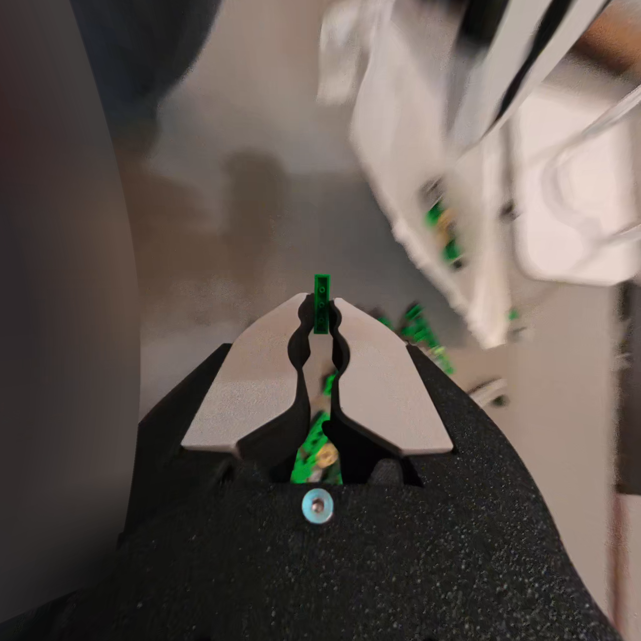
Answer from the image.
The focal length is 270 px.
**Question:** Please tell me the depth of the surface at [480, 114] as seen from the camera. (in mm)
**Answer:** 117 mm

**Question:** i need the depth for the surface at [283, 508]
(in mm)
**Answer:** 49 mm

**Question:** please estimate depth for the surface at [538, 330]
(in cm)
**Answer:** 29.5 cm

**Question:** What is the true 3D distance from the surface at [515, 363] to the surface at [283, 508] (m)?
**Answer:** 0.317 m

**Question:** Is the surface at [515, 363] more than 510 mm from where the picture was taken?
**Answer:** no

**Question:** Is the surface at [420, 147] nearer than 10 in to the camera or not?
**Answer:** yes

